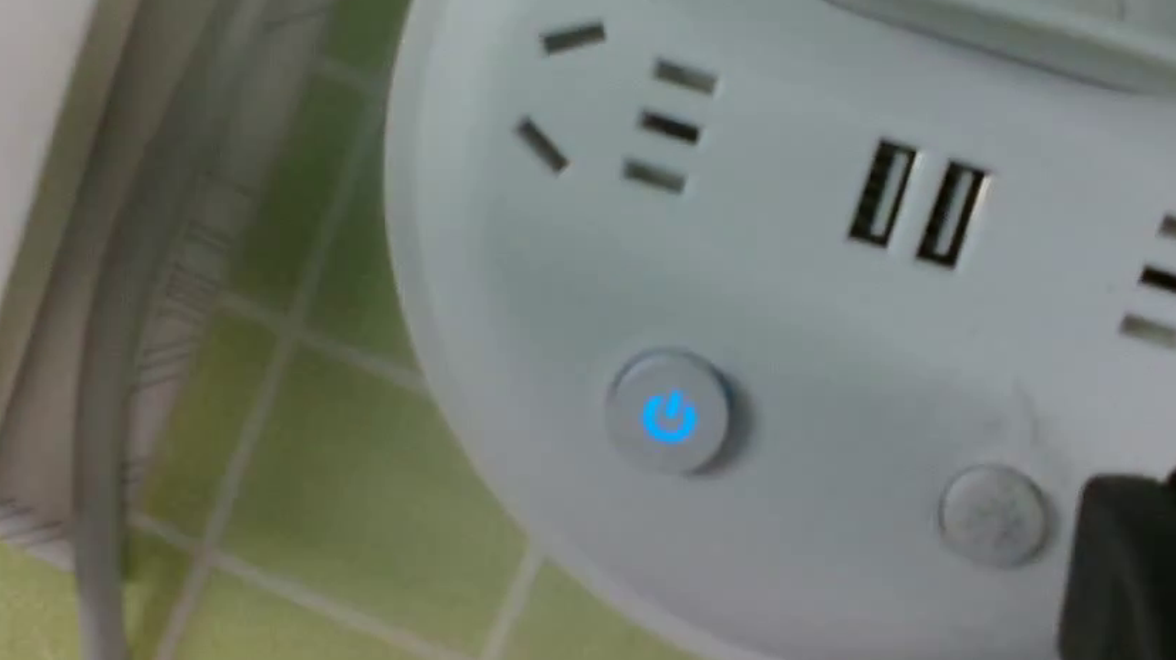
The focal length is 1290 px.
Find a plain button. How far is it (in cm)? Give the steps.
Location: (992, 515)
Edges: (942, 498), (1050, 534)
Span in the image = √((1050 - 942)² + (534 - 498)²) = 114 px
Physical span ≈ 1.4 cm
Distance from the camera = focal length × physical span / span in the image = 1290 × 1.4 / 114 = 15.8 cm
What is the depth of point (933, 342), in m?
0.158
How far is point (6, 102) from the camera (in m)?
0.153
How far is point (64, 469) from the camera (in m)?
0.192
